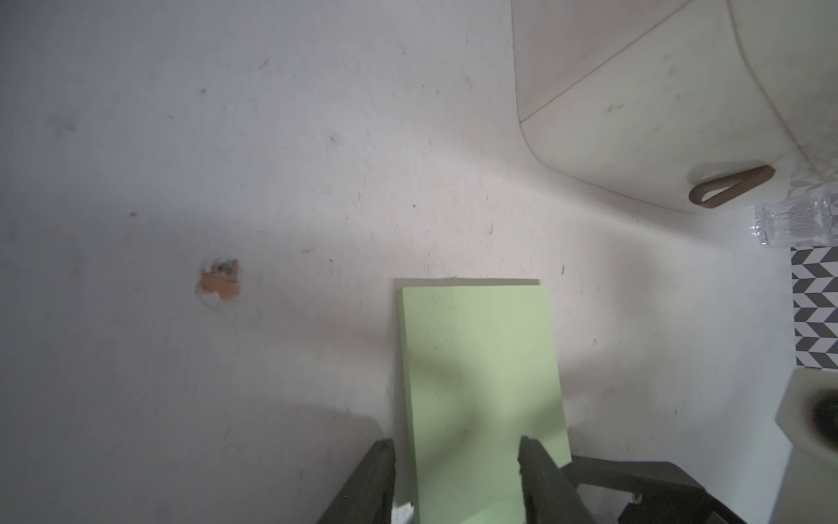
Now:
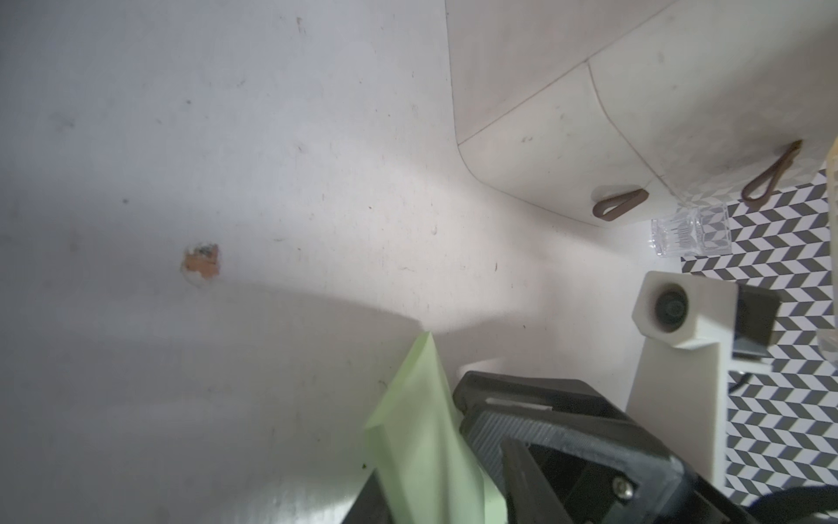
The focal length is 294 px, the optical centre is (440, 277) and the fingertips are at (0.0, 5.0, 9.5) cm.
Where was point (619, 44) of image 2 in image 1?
out of view
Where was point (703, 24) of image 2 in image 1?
out of view
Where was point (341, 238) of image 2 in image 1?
[379, 244]
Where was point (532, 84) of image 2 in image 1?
[629, 31]
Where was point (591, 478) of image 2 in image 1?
out of view
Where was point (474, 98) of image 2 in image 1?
[543, 61]
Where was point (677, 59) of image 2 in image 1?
out of view
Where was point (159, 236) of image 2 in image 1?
[170, 252]
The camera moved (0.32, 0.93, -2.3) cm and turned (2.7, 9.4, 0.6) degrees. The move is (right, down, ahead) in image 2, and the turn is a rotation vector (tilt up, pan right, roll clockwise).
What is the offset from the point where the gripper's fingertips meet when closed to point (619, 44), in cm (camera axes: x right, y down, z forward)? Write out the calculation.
In image 1: out of view, so can't triangulate
Estimated depth ≈ 11.2 cm
Right of the camera ≈ 6.8 cm
Down from the camera ≈ -8.4 cm
From the fingertips = (right, down, depth) − fingertips = (6.8, -8.4, 11.2) − (0.0, 5.0, 9.5) = (6.8, -13.4, 1.7) cm
Between the fingers? no
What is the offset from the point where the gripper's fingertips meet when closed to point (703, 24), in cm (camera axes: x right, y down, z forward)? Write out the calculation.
In image 1: out of view, so can't triangulate
Estimated depth ≈ 9.9 cm
Right of the camera ≈ 8.8 cm
Down from the camera ≈ -8.1 cm
From the fingertips = (right, down, depth) − fingertips = (8.8, -8.1, 9.9) − (0.0, 5.0, 9.5) = (8.8, -13.1, 0.4) cm
Between the fingers? no
